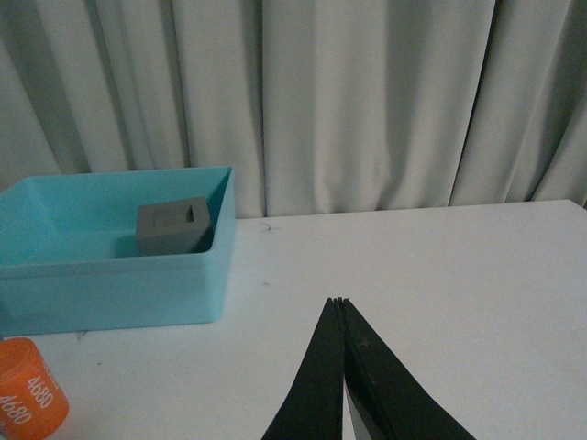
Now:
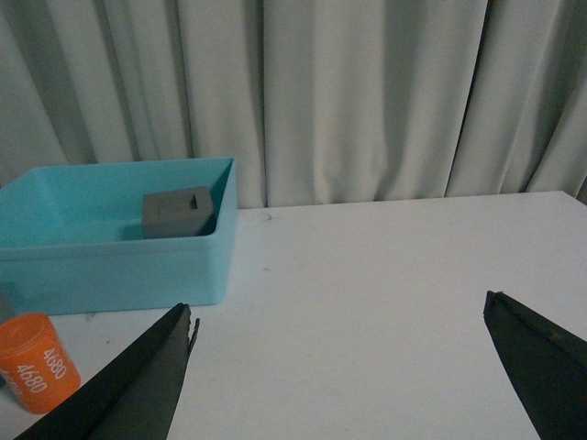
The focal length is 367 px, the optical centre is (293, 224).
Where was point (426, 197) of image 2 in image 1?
[429, 206]
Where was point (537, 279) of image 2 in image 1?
[547, 294]
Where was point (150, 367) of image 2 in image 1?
on the gripper
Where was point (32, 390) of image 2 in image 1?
[15, 421]
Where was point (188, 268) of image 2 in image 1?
[183, 285]
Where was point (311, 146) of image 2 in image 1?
[311, 154]
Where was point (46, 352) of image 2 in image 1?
[30, 381]
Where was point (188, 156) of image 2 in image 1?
[185, 163]
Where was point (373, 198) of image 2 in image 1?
[375, 207]
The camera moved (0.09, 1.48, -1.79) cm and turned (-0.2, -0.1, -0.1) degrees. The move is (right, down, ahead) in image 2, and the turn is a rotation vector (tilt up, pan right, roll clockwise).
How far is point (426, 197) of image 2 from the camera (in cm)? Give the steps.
In image 1: (429, 206)
Lens distortion: small
Without the rotation = (429, 206) rotated by (0.2, 0.1, 0.1) degrees = (430, 205)
Shift in y = 205 - 197 = 8 px, too small to triangulate
Depth by eye ≈ 65.6 cm
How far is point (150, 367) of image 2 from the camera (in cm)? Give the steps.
In image 1: it moves with the camera, so can't triangulate
Depth by eye ≈ 7.7 cm
